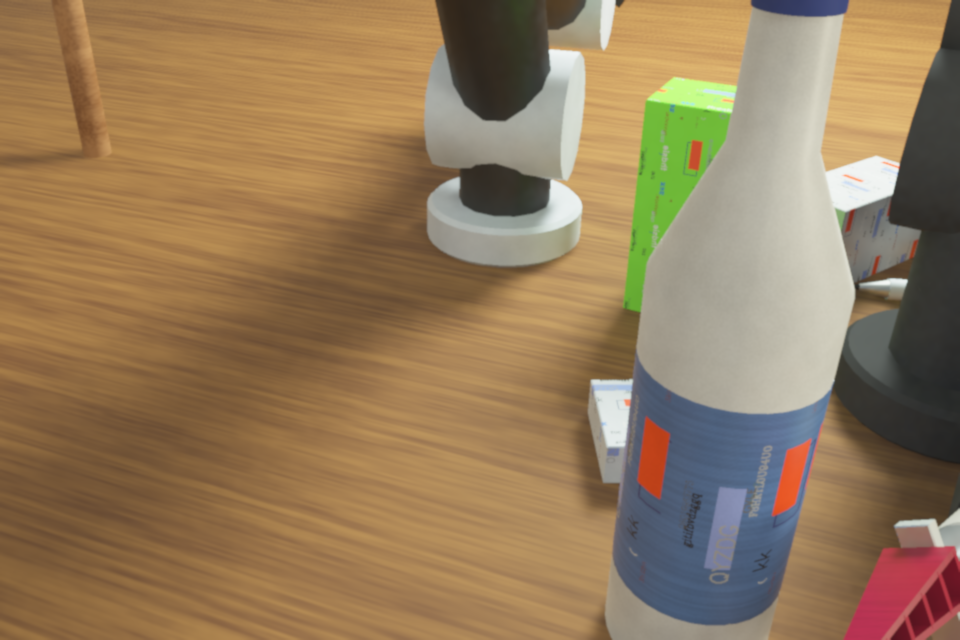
Query: Looking at this photo, what's the depth of the spot at 10,377, in cm? Just the number.
Result: 60.7
Query: How far does the spot at 569,241 lie from the point of view of this shot, in cm? Just the number.
Result: 77.1
Query: Range to the spot at 865,215, in cm? Just the number.
Result: 70.6
Query: Please report the distance between the lens and the spot at 828,567. (Unit: cm) Just the number.
Result: 47.0
Query: Next, the distance between the spot at 10,377 and the spot at 514,203. (Unit: cm) Just the number.
Result: 39.4
Query: Measured from the camera, is the spot at 514,203 farther than the spot at 919,299? Reply YES or NO.
Result: YES
